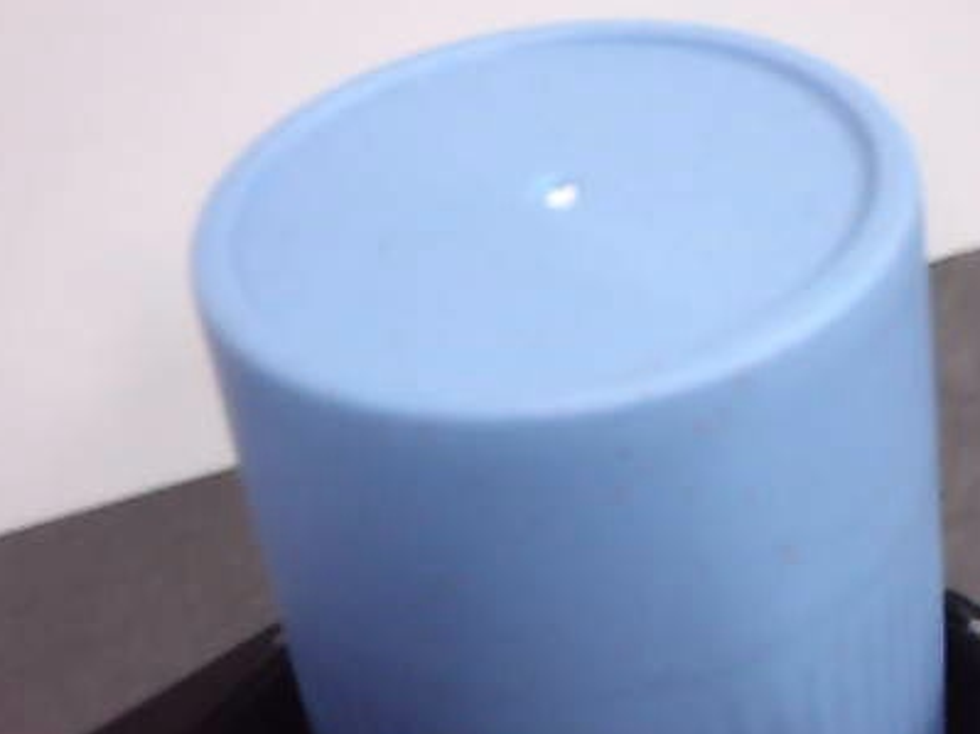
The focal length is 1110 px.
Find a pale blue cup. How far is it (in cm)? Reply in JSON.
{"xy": [568, 315], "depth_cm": 7.8}
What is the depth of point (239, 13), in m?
0.670
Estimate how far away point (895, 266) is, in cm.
8.0
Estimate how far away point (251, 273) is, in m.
0.084
